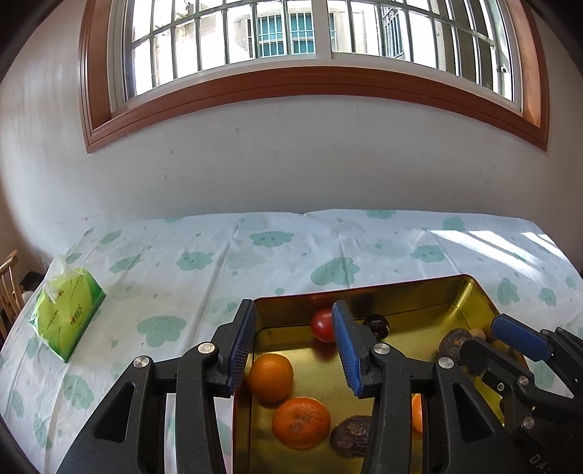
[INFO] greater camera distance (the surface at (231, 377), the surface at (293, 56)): the surface at (293, 56)
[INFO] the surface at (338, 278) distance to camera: 272 millimetres
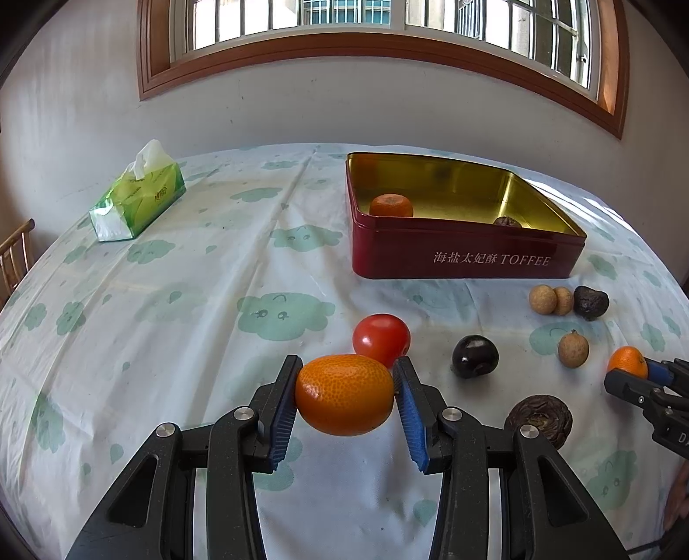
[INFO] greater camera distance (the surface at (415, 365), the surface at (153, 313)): the surface at (153, 313)
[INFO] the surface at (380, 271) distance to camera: 199 millimetres
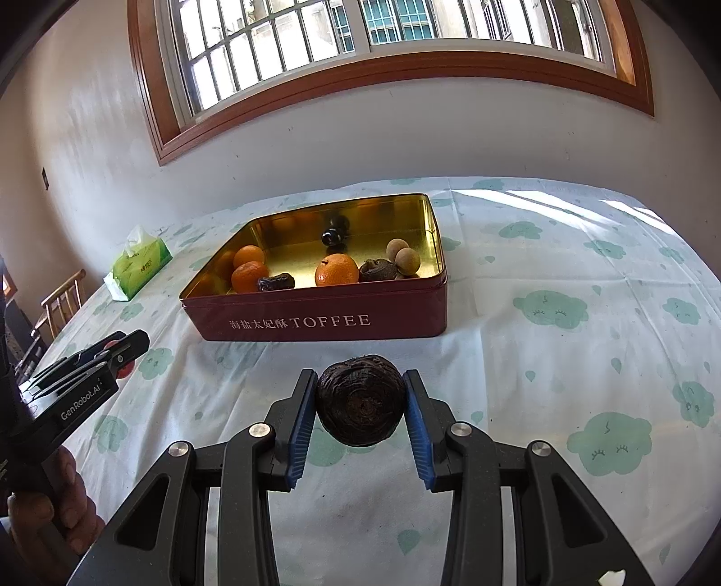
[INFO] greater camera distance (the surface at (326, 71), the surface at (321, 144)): the surface at (321, 144)
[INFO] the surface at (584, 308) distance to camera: 180 millimetres
